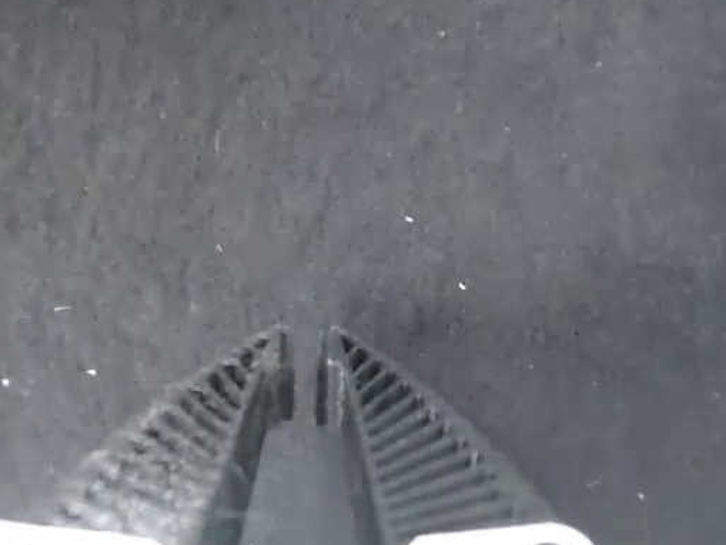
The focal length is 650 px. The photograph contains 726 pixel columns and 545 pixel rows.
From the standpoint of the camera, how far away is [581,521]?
5.16 inches

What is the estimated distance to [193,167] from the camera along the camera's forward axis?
0.470 ft

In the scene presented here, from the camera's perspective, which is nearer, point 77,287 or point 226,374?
point 226,374

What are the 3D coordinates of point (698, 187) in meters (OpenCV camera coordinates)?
(0.071, -0.018, 0.141)

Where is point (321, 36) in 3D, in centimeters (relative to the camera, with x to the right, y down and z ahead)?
(-0.9, -5.3, 14.4)

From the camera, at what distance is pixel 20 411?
14.1 centimetres

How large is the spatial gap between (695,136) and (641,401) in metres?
0.057

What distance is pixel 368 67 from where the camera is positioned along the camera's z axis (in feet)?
0.469

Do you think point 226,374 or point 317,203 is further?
point 317,203

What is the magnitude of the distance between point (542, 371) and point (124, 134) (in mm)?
106

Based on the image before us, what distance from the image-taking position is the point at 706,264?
0.460 feet

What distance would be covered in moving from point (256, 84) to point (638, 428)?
11.0 cm

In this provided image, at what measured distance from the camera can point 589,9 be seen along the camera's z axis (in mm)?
142

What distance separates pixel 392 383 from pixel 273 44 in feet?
0.266

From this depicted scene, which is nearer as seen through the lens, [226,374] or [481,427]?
[226,374]

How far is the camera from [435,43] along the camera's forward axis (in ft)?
0.468

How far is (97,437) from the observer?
0.140 m

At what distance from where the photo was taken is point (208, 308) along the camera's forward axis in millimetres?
141

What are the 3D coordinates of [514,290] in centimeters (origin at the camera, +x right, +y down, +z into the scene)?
(3.2, 0.4, 14.0)

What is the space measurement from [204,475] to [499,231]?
0.081m

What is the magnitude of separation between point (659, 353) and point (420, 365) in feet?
0.163
